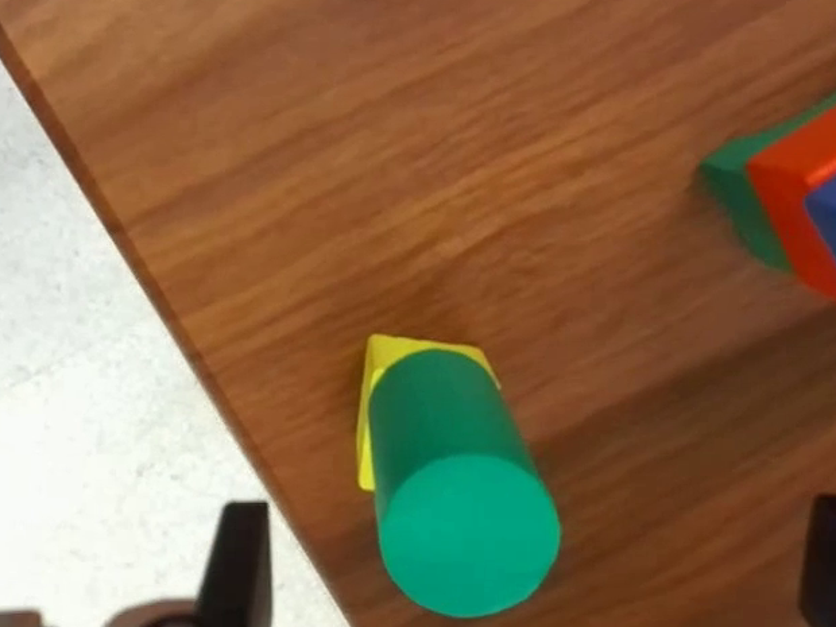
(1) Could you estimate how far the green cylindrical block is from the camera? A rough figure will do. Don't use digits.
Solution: fifteen centimetres
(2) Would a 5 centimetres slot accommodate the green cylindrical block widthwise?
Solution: yes
